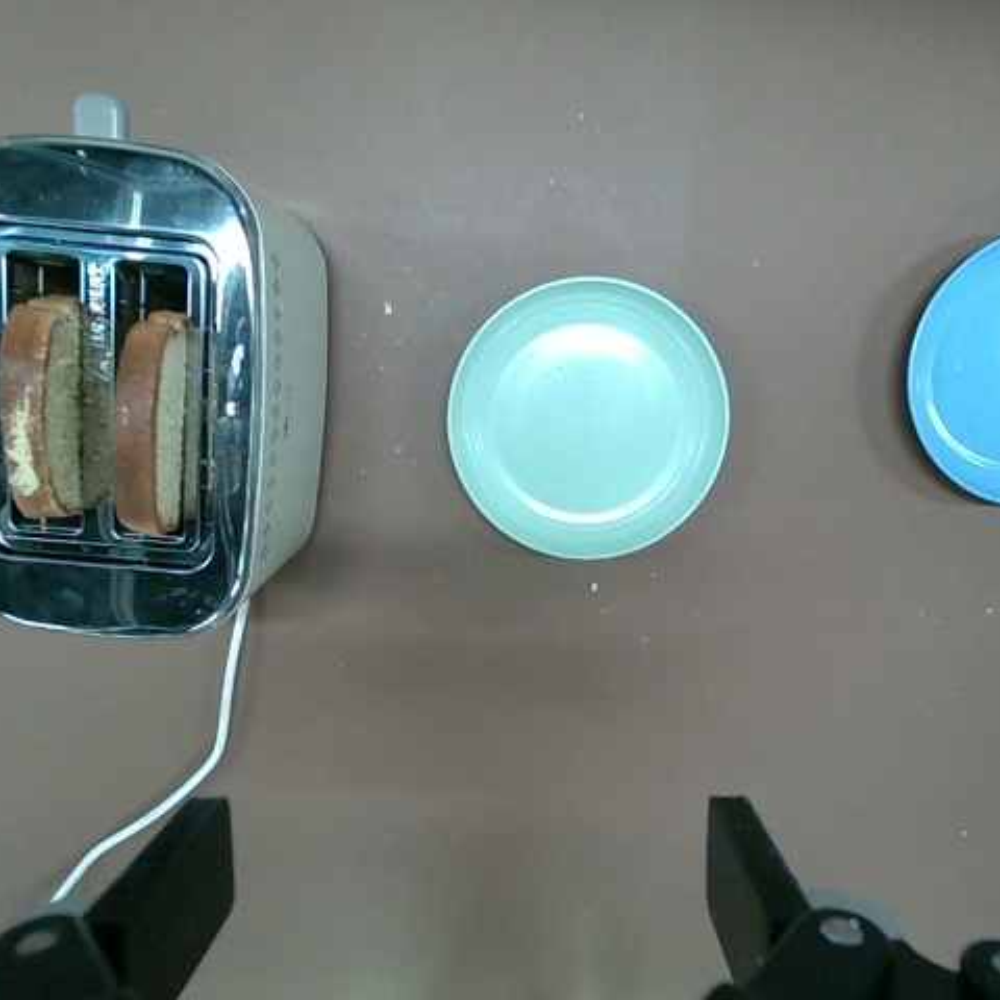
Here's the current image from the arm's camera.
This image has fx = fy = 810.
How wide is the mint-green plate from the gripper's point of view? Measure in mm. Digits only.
197
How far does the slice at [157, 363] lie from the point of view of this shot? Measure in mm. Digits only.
360
